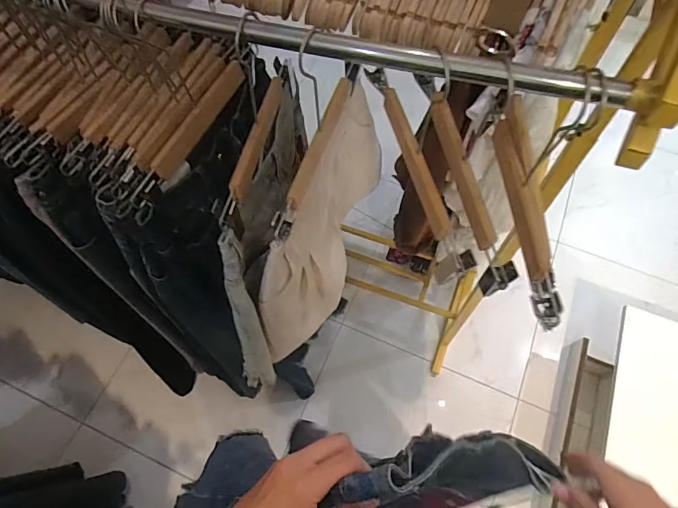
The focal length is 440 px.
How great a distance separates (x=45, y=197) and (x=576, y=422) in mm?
1395

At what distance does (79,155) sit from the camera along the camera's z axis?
56.8 cm

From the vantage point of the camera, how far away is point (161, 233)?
1.938 feet

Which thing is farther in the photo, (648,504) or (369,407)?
(369,407)

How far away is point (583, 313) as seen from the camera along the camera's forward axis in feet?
4.650

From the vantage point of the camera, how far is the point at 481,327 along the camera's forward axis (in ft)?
4.675

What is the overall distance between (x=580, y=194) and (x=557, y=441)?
34.75 inches

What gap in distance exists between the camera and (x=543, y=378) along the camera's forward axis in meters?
1.396

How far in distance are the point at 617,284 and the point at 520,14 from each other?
45.34 inches

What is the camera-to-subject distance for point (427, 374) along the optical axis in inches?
55.06

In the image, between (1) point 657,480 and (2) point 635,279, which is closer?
(1) point 657,480

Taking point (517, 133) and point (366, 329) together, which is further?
point (366, 329)

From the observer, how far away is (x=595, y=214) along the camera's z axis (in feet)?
5.318

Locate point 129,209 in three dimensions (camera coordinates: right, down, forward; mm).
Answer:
(-261, -55, 550)

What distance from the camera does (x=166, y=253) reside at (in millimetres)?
616

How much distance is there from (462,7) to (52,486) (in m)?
1.309

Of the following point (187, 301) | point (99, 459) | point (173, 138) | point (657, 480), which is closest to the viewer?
point (173, 138)

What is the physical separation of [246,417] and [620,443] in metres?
1.012

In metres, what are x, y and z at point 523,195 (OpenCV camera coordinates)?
(0.196, -0.062, 0.468)

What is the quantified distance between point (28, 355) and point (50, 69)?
1146 mm

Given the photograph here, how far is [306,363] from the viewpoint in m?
1.372

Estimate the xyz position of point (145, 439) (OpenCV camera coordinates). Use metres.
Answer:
(-0.583, 0.558, 1.329)

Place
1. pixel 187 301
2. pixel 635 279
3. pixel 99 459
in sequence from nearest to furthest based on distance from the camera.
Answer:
pixel 187 301
pixel 99 459
pixel 635 279
